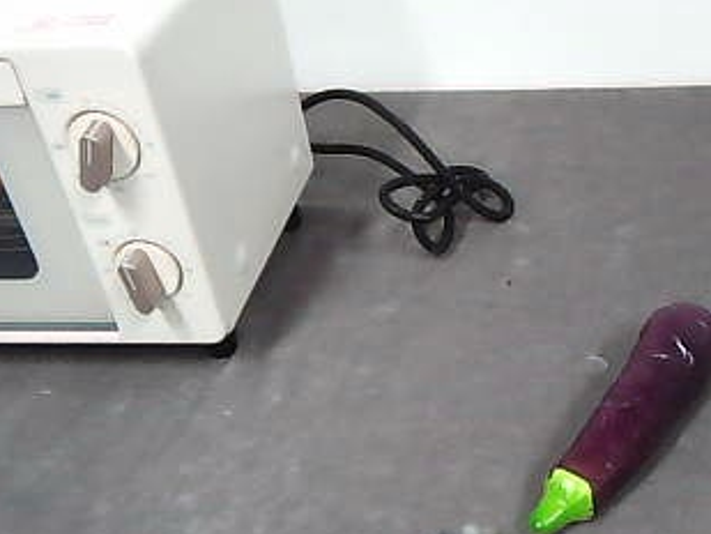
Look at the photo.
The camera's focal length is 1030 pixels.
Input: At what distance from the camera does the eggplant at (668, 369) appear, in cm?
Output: 52.0 cm
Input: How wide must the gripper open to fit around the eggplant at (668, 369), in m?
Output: 0.037 m
